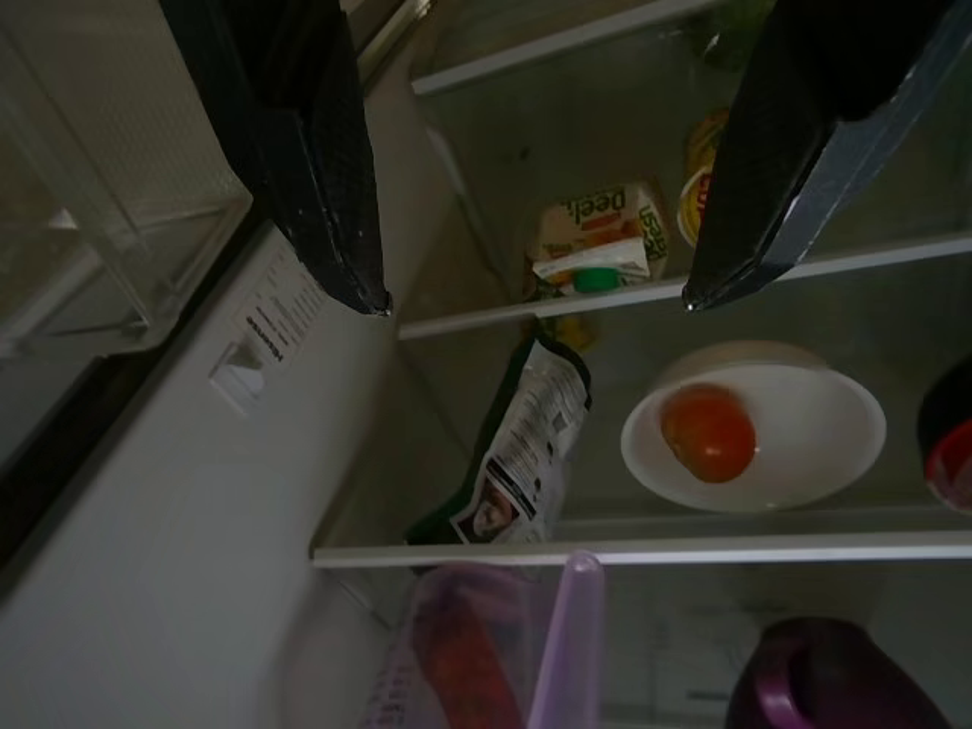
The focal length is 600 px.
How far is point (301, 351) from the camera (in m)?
0.371
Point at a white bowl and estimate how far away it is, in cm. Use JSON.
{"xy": [822, 426], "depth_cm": 40.9}
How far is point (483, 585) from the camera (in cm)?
30.4
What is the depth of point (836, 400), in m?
0.389
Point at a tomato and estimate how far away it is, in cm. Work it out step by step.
Location: (706, 426)
Edge pixels: (674, 450), (746, 414)
Apparent span = √((746 - 674)² + (450 - 414)²) = 80 px
Real span ≈ 5.5 cm
Depth = focal length × real span / apparent span = 600 × 5.5 / 80 = 41.2 cm
